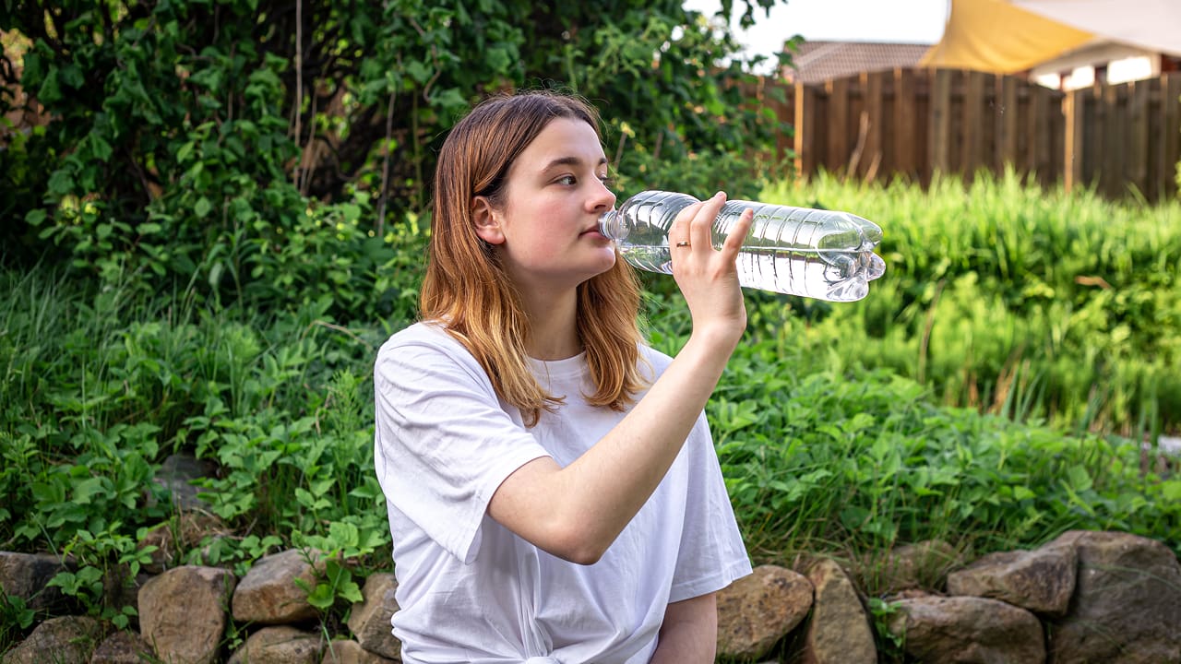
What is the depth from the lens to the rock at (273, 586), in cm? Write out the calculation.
Edge pixels: (233, 618), (325, 561)
Real size parallel to the image plane ≈ 28.1 cm
Size in pixels = √((325 − 233)² + (618 − 561)²) = 108 px
Focal length ≈ 1050 px
Distance from the camera = focal length × real size ÷ size in pixels = 1050 × 28.1 ÷ 108 = 273.2 cm
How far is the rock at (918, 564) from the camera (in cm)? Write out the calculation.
Edge pixels: (860, 575), (964, 558)
Real size parallel to the image plane ≈ 31.2 cm
Size in pixels = √((964 − 860)² + (575 − 558)²) = 105 px
Distance from the camera = focal length × real size ÷ size in pixels = 1050 × 31.2 ÷ 105 = 312.0 cm
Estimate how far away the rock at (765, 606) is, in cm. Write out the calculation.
Edge pixels: (717, 602), (813, 602)
Real size parallel to the image plane ≈ 26.3 cm
Size in pixels = 813 − 717 = 96 px
Distance from the camera = focal length × real size ÷ size in pixels = 1050 × 26.3 ÷ 96 = 287.7 cm
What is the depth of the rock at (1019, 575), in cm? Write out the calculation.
Edge pixels: (946, 579), (1076, 579)
Real size parallel to the image plane ≈ 38.3 cm
Size in pixels = 1076 − 946 = 130 px
Distance from the camera = focal length × real size ÷ size in pixels = 1050 × 38.3 ÷ 130 = 309.3 cm
